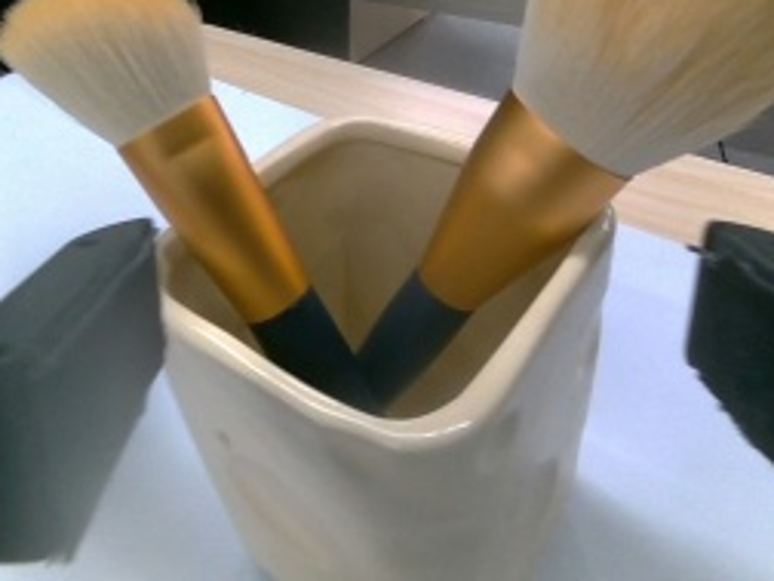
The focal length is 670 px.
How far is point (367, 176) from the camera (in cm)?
18.1
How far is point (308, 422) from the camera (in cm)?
10.7
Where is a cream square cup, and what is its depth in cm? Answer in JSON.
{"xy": [406, 496], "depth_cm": 11.0}
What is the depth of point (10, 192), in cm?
36.9
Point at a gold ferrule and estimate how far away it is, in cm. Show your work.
Location: (185, 158)
Endpoints: (166, 124), (276, 316)
Size in the image = √((276 − 166)² + (316 − 124)²) = 221 px
True size ≈ 4.6 cm
Depth = focal length × true size ÷ size in the image = 670 × 4.6 ÷ 221 = 13.9 cm
